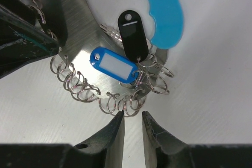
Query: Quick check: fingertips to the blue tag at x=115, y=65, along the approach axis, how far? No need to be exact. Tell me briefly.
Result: Roughly 45 mm.
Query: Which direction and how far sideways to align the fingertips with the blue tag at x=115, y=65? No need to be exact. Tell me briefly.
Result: For the blue tag at x=115, y=65: 18 mm left.
